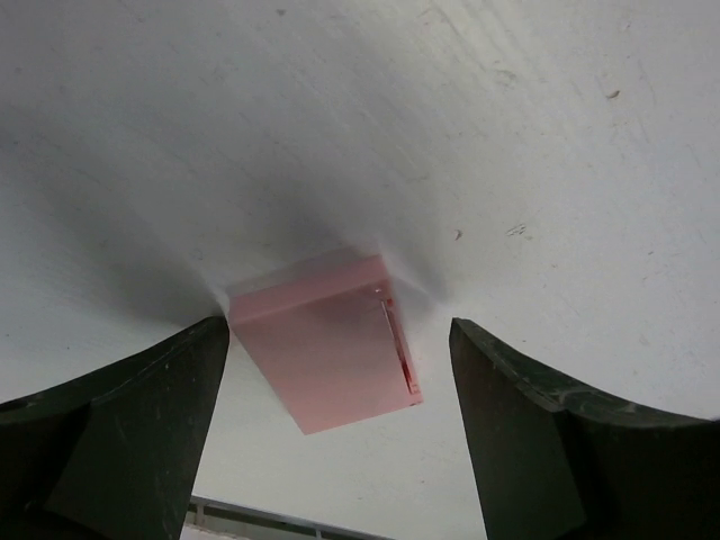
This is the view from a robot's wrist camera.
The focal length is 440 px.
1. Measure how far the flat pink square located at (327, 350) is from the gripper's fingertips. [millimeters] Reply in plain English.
Straight-line range from the fingertips to the flat pink square located at (327, 350): 15 millimeters.
